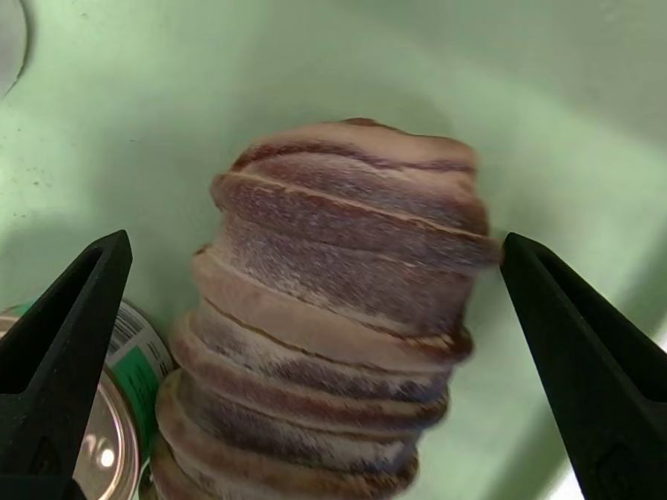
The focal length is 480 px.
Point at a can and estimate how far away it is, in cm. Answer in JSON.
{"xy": [121, 425], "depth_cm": 12.1}
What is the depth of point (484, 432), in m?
0.147
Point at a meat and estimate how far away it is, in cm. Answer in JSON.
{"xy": [322, 342], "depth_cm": 9.8}
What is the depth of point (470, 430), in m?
0.147
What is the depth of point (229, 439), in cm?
10.7
